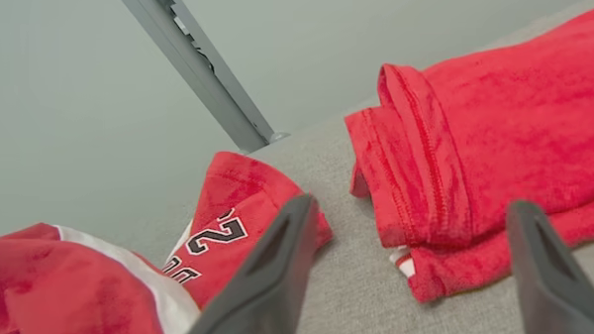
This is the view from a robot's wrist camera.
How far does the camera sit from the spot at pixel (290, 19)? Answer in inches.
27.3 in

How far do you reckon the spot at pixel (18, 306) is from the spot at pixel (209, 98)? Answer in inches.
22.8 in

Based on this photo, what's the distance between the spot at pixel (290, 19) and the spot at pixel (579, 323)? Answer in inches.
26.3 in

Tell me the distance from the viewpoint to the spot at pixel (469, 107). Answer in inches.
9.5 in

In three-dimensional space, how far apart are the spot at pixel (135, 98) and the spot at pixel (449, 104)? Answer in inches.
24.4 in

